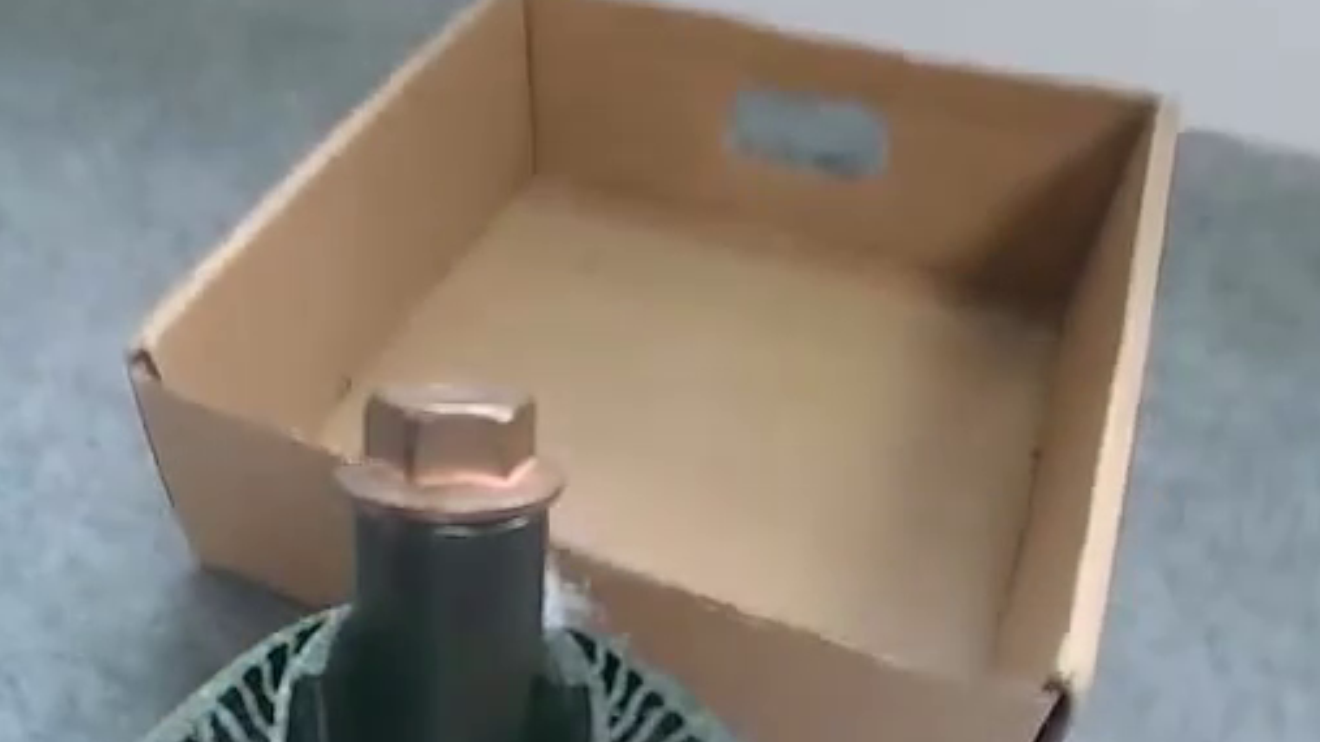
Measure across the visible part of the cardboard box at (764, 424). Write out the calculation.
True size ≈ 19.5 cm
Opposite edges: (156, 310), (1121, 491)
Size in pixels = √((1121 - 156)² + (491 - 310)²) = 982 px
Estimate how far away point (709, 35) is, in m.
0.34
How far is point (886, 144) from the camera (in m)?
0.34
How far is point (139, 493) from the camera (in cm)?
30.9
